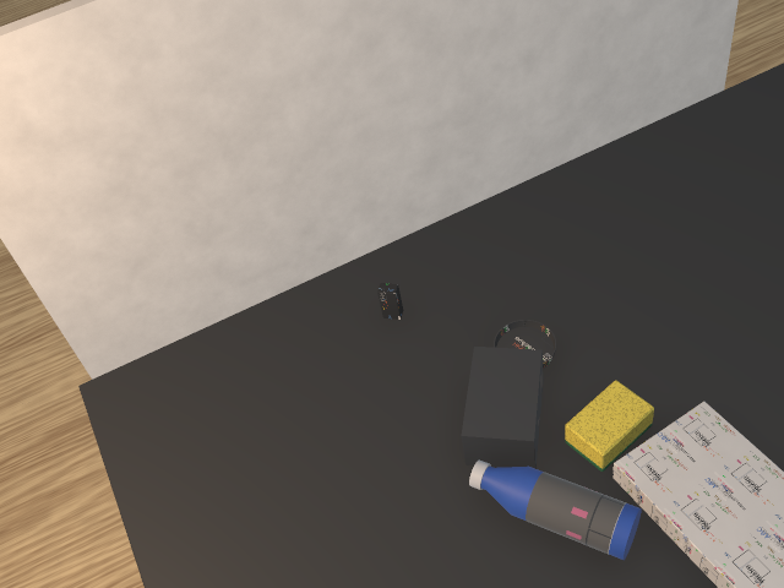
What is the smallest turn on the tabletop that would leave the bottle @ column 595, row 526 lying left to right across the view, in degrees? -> roughly 28 deg
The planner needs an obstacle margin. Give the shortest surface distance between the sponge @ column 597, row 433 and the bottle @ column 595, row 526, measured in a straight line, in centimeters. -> roughly 4.3cm
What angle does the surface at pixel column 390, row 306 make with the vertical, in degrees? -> roughly 0 deg
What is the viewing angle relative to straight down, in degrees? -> roughly 42 deg
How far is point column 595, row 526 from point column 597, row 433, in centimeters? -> roughly 11.9cm
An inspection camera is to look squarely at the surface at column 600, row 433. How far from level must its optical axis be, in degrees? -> roughly 90 deg
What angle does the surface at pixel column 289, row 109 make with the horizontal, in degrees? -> roughly 90 deg
